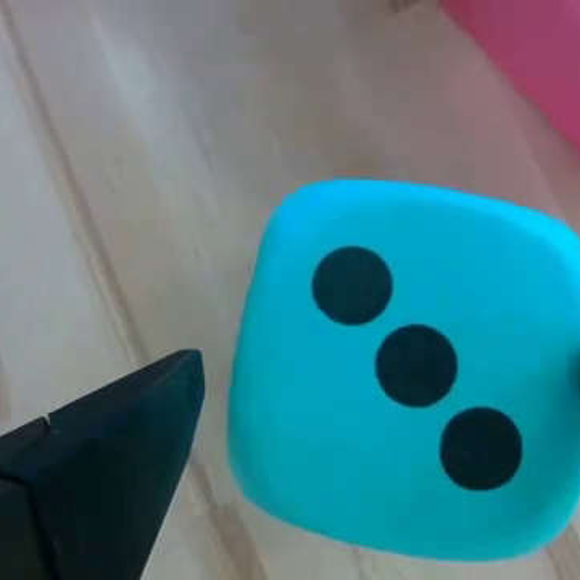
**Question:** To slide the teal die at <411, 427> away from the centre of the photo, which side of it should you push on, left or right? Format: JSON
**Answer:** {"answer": "left"}

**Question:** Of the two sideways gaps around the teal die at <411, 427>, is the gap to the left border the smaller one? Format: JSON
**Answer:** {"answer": "no"}

